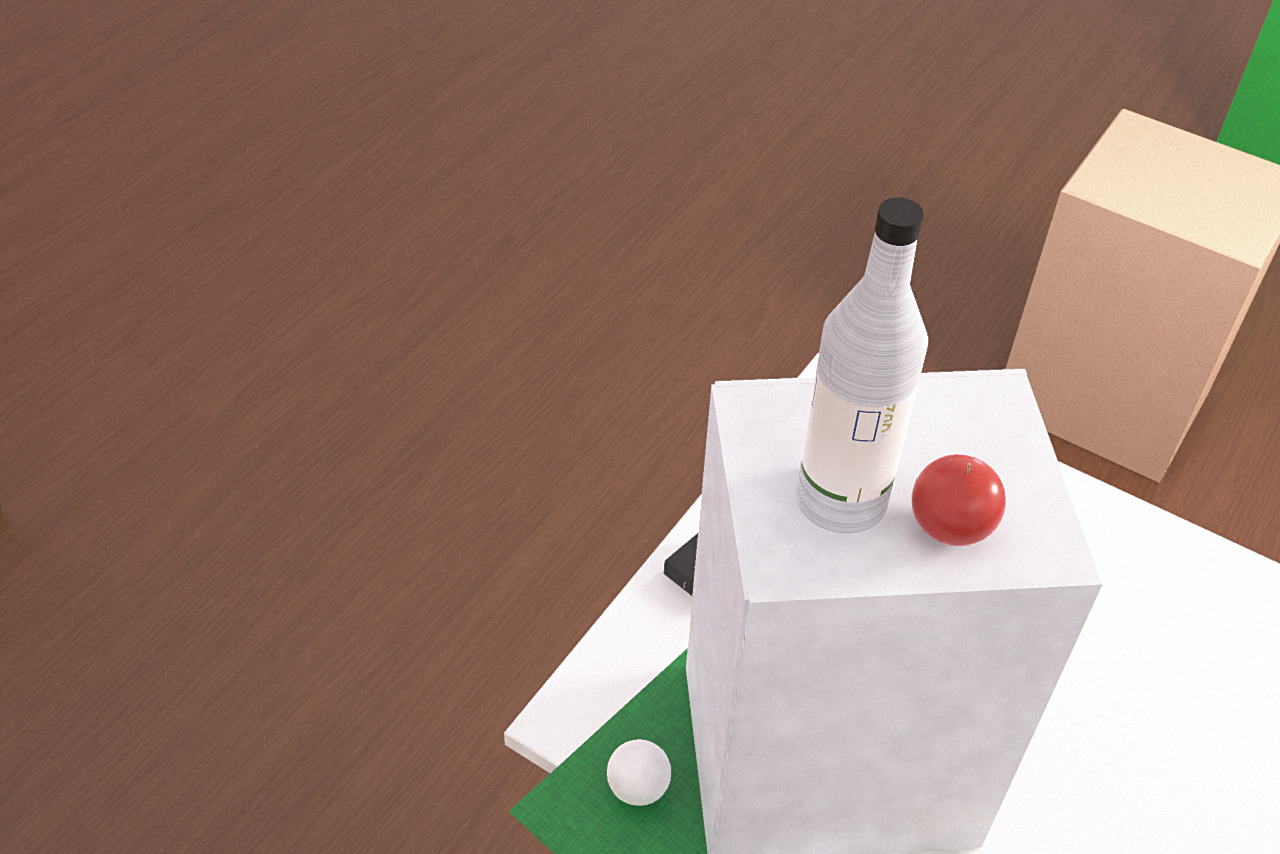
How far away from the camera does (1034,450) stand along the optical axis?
1.202 meters

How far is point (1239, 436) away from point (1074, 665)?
1.633m

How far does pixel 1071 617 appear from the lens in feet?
3.744

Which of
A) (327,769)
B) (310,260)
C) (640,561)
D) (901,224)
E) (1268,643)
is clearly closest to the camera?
(901,224)

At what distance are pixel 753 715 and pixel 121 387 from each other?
2.205 m

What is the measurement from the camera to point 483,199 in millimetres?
3481

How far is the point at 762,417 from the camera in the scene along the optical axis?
1.219 m

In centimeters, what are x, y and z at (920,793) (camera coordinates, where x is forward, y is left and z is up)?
(135.3, -26.9, -35.1)

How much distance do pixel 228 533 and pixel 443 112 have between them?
142.9 centimetres

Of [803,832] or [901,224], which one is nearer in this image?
[901,224]

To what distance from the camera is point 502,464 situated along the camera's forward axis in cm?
291.2

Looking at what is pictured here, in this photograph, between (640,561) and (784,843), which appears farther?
(640,561)

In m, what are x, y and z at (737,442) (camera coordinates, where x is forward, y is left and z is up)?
(1.199, -0.083, -0.013)

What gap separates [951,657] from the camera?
117.3 centimetres

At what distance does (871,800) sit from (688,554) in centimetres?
40.6

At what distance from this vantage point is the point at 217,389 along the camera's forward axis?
303.3cm

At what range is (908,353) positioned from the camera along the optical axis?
3.275 feet

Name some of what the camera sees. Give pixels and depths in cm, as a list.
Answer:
- bottle (865,383): 100.8 cm
